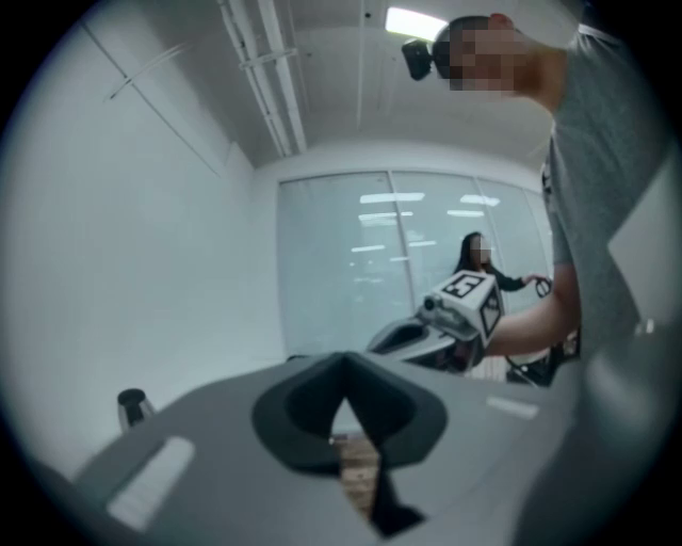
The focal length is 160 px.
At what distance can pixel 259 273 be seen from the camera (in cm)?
125.1

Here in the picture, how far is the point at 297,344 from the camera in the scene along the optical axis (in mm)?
1190

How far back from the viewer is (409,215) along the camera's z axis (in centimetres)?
134.0

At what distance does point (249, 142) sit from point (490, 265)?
259.8 centimetres

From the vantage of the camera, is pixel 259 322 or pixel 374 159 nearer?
pixel 259 322

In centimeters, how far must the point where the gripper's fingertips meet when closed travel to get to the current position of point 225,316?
113.7

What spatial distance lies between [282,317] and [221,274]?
56.1cm

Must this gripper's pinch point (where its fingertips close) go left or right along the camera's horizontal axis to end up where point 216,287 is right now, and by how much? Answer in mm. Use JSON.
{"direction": "left", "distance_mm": 810}

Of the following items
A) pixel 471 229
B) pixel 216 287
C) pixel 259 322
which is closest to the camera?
pixel 216 287

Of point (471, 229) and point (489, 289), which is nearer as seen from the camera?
point (489, 289)

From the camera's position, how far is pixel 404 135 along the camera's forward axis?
1.467 m

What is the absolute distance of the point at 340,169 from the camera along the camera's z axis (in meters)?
1.395

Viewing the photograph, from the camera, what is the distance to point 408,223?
133.0 centimetres

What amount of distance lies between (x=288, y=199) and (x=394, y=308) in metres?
1.341

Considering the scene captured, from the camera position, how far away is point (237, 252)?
1.113 m

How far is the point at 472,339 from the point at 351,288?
110.4 centimetres

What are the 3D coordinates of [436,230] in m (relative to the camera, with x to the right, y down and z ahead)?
(0.852, -0.393, 1.319)

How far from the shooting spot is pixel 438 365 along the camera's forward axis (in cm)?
16.6

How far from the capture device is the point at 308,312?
1.228 m

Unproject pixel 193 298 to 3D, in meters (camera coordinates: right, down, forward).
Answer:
(-0.806, 0.131, 0.678)

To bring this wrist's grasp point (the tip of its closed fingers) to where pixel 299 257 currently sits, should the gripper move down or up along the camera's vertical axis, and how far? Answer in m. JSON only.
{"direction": "up", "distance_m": 0.188}

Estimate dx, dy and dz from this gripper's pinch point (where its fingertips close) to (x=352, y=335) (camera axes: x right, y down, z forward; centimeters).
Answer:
(6.5, 42.5, 109.0)

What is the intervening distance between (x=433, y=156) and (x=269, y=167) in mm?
1794

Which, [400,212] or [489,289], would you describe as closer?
[489,289]

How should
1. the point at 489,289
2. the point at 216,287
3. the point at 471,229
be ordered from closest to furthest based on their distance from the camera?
the point at 489,289 → the point at 216,287 → the point at 471,229

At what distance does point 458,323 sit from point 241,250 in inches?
55.49

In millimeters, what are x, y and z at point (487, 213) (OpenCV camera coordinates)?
(1584, -659, 1346)
